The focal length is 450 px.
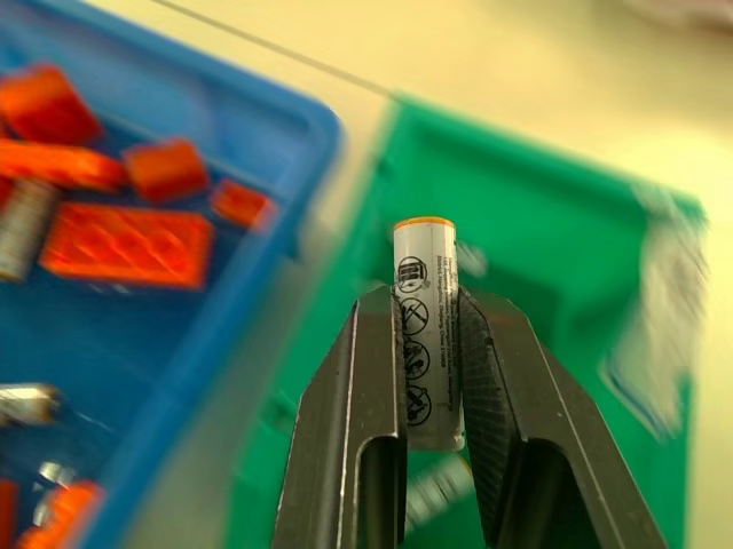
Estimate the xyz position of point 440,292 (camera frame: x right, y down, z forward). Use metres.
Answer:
(0.016, 0.004, 0.091)

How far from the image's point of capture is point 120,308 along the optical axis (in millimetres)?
186

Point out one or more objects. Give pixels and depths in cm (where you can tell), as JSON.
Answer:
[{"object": "battery", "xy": [424, 332], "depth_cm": 8.8}, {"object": "green bin", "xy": [550, 229]}]

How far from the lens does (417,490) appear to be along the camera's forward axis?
0.507 ft

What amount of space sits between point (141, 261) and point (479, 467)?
0.165 meters

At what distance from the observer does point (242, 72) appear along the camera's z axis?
0.596 ft

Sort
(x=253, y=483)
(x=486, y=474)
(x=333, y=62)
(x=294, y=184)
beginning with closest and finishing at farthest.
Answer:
1. (x=486, y=474)
2. (x=253, y=483)
3. (x=294, y=184)
4. (x=333, y=62)

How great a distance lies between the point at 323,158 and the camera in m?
0.169

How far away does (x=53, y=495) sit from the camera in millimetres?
158

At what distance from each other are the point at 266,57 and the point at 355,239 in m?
0.154

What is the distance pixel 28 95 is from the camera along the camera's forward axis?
20.0 cm

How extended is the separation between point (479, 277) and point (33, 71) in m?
0.219

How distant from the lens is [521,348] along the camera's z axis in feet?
0.222

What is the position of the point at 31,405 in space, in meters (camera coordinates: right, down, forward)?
(-0.124, 0.050, 0.168)

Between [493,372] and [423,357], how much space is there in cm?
2.3

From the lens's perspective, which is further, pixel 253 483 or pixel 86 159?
pixel 86 159

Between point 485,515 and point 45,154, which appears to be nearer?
point 485,515

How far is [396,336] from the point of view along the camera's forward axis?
7.2 cm
